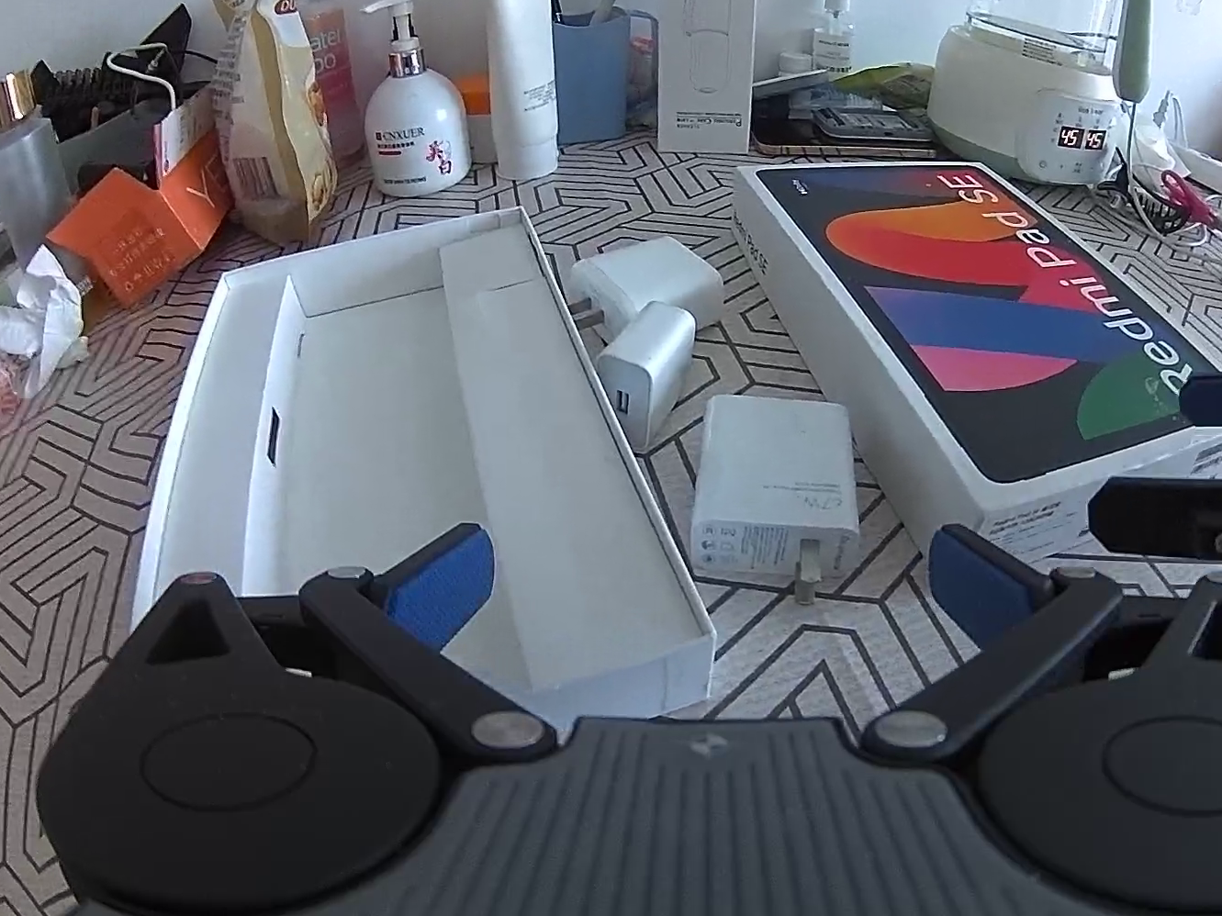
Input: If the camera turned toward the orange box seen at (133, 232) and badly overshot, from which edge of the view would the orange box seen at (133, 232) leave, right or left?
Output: right
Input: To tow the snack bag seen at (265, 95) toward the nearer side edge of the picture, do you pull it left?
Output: yes
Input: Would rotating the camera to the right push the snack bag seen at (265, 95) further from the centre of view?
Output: yes
